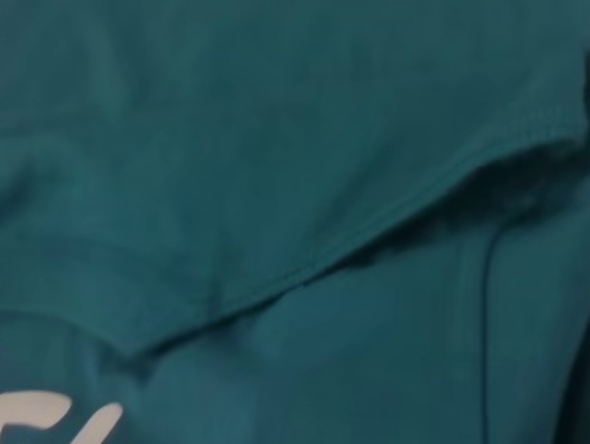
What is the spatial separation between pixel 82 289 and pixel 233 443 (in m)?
0.093

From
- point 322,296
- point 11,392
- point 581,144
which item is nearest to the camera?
point 581,144

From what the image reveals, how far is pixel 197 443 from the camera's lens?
29.1cm

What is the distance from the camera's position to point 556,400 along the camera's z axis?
0.793 ft

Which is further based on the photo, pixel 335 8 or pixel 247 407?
pixel 335 8

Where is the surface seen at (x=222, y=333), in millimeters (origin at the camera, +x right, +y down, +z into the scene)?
(-23, 36, 306)

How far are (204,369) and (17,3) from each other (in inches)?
9.34

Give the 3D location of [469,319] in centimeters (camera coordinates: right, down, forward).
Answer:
(4.8, 2.7, 26.0)

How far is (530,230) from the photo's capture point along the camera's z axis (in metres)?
0.268

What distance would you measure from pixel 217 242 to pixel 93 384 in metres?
0.063

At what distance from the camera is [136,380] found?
0.313 m

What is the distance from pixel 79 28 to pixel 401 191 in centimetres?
19.9

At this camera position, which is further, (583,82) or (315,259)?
(315,259)

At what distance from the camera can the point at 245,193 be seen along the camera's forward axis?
0.330m

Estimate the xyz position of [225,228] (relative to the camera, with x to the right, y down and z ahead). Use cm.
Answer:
(-2.4, 0.2, 32.6)

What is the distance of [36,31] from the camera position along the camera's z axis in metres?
0.434

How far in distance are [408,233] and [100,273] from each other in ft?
0.395

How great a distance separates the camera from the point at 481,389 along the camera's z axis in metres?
0.251

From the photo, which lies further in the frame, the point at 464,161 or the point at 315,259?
the point at 315,259

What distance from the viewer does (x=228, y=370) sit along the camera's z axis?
0.979 ft

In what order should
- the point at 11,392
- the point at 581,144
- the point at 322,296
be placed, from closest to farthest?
1. the point at 581,144
2. the point at 322,296
3. the point at 11,392

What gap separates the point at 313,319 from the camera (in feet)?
0.958

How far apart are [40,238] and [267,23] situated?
122mm
